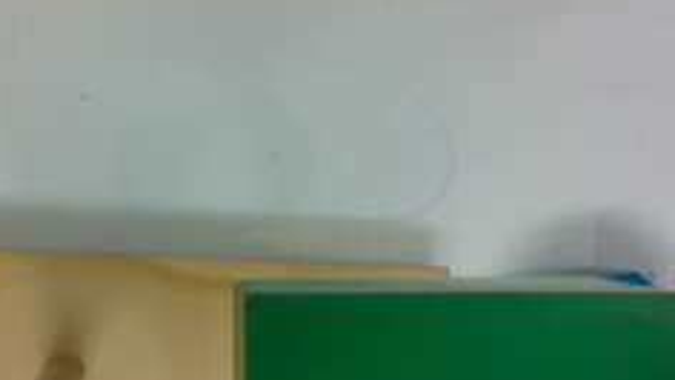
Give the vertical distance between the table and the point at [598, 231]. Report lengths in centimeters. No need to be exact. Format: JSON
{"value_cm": 0}
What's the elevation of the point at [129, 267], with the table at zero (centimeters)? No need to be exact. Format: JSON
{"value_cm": 2}
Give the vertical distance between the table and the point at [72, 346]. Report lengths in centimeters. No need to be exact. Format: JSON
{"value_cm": 2}
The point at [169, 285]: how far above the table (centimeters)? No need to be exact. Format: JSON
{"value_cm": 2}
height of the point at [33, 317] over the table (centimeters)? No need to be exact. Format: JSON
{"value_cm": 2}
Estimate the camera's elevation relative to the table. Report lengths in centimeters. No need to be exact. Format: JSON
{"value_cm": 33}
